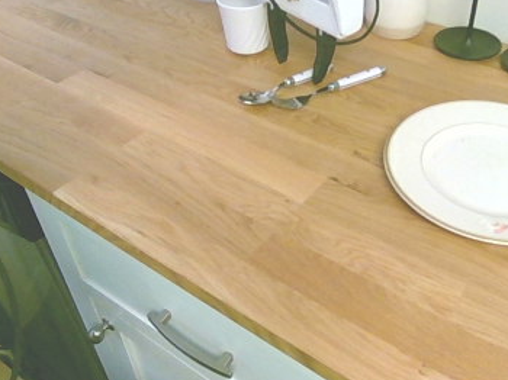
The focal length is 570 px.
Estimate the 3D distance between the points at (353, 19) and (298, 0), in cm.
8.8
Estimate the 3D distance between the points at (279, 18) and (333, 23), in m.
0.129
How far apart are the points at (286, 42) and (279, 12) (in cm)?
5.5
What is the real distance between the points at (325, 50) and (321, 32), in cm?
2.6
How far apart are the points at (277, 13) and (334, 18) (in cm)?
13.1
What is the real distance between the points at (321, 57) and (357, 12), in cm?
9.2
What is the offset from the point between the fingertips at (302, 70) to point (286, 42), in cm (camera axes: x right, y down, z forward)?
-2.4, -4.2, 0.8
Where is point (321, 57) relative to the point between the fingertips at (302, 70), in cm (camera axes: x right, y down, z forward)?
2.7, -0.9, -6.8
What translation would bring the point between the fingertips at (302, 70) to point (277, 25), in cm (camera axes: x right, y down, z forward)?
-3.5, -6.2, -2.1
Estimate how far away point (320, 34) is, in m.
0.762
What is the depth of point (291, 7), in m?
0.774
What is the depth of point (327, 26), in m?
0.732
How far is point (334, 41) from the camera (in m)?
0.774
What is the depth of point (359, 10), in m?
0.716
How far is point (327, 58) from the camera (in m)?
0.789
